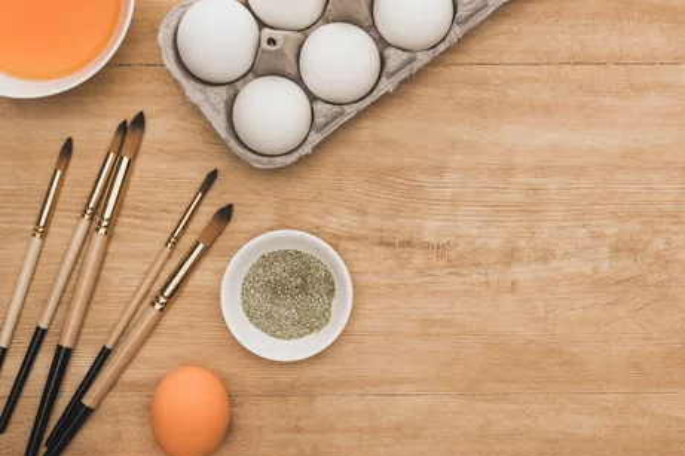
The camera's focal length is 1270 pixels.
To fit around the white egg @ (339, 63), the fingers should spread 4.4 centimeters.
The estimated width of the bowl of gold glitter @ (286, 296) is 7.5 centimeters.
The 3D distance between the bowl of gold glitter @ (286, 296) and the paintbrush @ (91, 266) comes to 11.1 centimeters.
The white ceramic bowl @ (268, 340) is approximately 7.5 centimeters in width.
